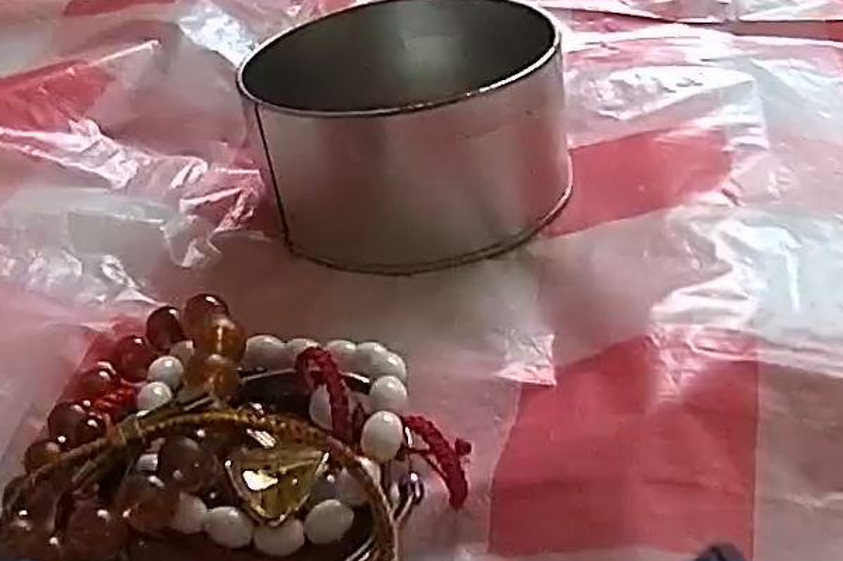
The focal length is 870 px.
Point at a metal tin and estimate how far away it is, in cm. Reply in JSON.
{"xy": [403, 121], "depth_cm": 21.8}
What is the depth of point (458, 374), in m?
0.207
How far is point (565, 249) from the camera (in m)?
0.236
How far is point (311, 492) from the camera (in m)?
0.168
